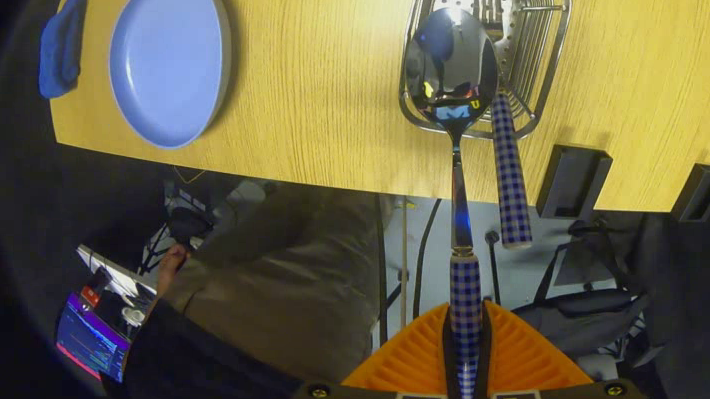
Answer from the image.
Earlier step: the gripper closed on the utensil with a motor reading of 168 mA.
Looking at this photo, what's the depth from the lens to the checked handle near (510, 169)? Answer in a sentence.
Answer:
The z-distance from the camera to the checked handle near (510, 169) is 13.8 centimetres.
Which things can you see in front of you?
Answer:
I can see a blue plate, a metal wire basket, two utensils with checked handles, a blue cloth-like item, black holders on the table, a screen and orange gripper fingers.
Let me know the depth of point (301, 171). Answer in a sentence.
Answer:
Point (301, 171) lies at roughly 32.8 centimetres from the camera.
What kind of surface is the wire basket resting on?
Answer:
It is resting on a light wood-grain tabletop.
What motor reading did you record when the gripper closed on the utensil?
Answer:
The motor reading was 168 mA when the gripper closed.
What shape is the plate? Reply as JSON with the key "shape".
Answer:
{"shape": "round"}
